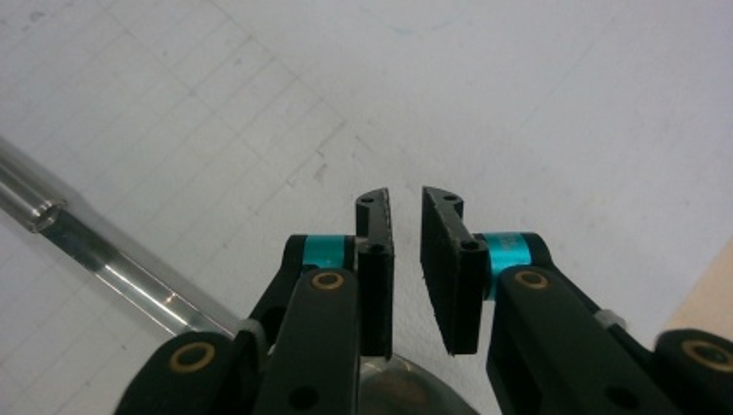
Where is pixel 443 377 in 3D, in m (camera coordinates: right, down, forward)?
(0.041, 0.090, 0.199)

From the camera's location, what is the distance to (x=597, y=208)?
0.705ft

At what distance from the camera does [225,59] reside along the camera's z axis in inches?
8.82

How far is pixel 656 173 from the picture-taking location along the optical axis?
0.22m

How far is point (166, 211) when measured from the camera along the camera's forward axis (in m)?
0.21

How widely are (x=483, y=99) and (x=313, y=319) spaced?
199mm

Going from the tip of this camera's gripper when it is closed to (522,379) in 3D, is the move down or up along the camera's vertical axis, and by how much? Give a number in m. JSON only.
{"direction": "down", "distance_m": 0.022}

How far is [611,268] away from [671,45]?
14.9cm

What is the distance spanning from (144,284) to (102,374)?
4.9 centimetres

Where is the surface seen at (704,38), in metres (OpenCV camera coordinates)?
(0.214, -0.107, 0.236)

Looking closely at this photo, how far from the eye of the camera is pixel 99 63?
0.728ft

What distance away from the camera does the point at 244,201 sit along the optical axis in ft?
0.69

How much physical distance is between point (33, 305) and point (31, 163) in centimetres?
7.9

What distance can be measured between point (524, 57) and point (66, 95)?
27.5cm

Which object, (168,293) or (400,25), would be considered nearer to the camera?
(168,293)

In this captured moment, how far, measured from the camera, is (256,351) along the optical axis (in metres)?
0.06

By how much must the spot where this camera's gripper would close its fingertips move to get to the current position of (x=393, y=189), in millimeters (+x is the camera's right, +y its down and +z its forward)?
(6, -19, 101)

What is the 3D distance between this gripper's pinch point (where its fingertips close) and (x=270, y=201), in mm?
117

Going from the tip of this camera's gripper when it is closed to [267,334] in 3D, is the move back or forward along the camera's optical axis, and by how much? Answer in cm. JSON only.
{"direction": "back", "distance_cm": 4.5}

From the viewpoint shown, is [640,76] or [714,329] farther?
[640,76]

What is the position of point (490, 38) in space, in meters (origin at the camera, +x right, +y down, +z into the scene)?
(0.077, -0.104, 0.231)

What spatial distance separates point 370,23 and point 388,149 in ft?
0.27

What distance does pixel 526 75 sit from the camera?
8.96 inches

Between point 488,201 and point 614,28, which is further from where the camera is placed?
point 614,28

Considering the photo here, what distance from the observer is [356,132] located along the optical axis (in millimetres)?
218
